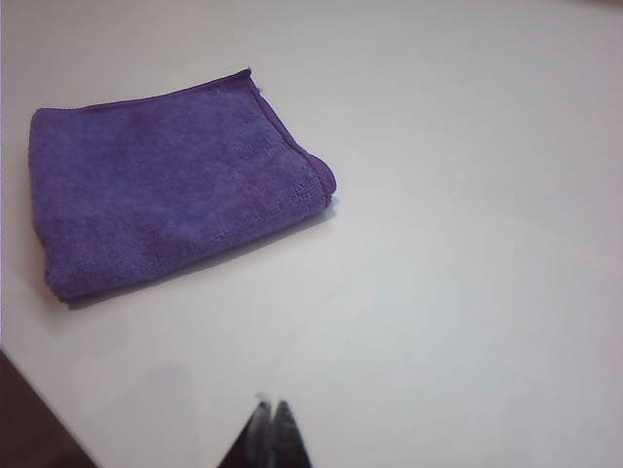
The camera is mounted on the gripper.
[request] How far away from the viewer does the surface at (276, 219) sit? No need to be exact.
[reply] approximately 235 mm
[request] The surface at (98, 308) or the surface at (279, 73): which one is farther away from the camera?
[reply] the surface at (279, 73)
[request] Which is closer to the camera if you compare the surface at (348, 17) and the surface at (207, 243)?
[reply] the surface at (207, 243)
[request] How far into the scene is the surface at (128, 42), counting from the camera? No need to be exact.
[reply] approximately 425 mm
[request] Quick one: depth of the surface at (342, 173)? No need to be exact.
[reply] approximately 281 mm
